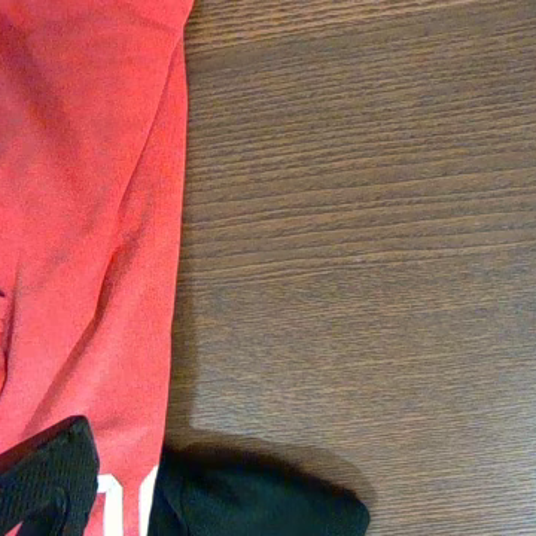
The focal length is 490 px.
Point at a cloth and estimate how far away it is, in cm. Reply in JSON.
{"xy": [224, 496], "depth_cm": 22.5}
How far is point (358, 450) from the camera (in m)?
0.23
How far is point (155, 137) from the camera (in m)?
0.20
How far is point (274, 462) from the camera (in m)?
0.23
